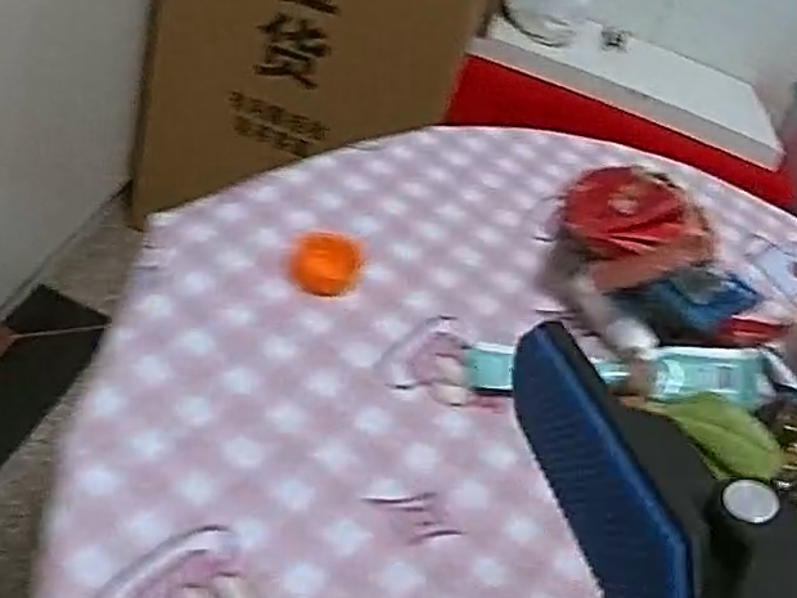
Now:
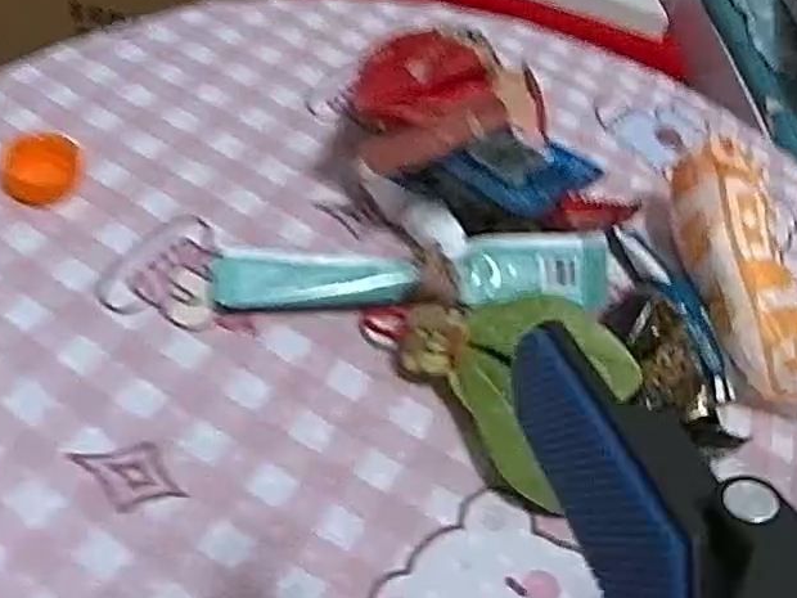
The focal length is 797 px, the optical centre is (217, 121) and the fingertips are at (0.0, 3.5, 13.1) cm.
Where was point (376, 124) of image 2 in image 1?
[592, 249]
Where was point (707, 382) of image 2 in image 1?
out of view
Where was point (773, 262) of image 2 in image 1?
out of view
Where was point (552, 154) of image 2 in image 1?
[731, 284]
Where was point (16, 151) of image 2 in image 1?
[305, 247]
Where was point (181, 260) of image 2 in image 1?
[444, 349]
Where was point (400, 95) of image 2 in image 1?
[615, 227]
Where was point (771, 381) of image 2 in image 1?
out of view
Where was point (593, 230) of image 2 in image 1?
[749, 346]
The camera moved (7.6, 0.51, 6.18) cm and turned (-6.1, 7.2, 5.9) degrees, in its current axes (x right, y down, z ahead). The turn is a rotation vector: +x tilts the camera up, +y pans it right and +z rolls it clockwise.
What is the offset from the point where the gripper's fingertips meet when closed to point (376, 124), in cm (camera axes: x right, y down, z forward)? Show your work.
Match in image 1: (592, 249)
Lens distortion: too large to triangulate
Depth by eye: about 30.7 cm
Right of the camera = (x - centre x) * depth / focal length = (376 - 217) * 30.7 / 797 = 6.1 cm
Down from the camera = (y - centre y) * depth / focal length = (124 - 121) * 30.7 / 797 = 0.1 cm
Offset = (right, down, depth) - fingertips = (6.1, 0.1, 30.7) - (0.0, 3.5, 13.1) = (6.1, -3.4, 17.6) cm
Would the fingertips close on that exact spot? no
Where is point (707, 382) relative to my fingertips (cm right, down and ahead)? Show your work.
Match in image 1: out of view, so can't triangulate
Depth by eye: about 23.6 cm
Right of the camera: about 17.7 cm
Down from the camera: about 9.4 cm
Offset = (right, down, depth) - fingertips = (17.7, 9.4, 23.6) - (0.0, 3.5, 13.1) = (17.7, 5.9, 10.5) cm
Would the fingertips close on that exact spot? no
